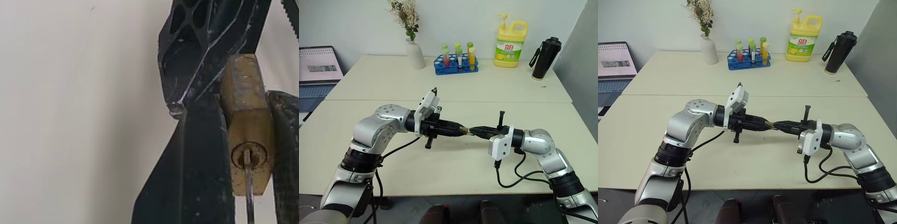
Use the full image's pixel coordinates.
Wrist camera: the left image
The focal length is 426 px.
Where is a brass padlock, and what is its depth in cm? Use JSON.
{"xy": [249, 125], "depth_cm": 9.1}
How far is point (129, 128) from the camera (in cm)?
26.9
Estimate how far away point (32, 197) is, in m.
0.224
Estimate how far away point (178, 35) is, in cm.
13.0
